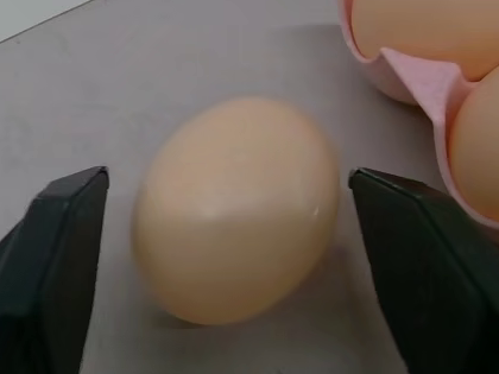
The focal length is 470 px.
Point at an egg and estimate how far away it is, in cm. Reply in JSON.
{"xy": [234, 217], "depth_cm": 8.3}
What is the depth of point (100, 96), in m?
0.146
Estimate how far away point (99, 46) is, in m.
0.159
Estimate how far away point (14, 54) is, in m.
0.159
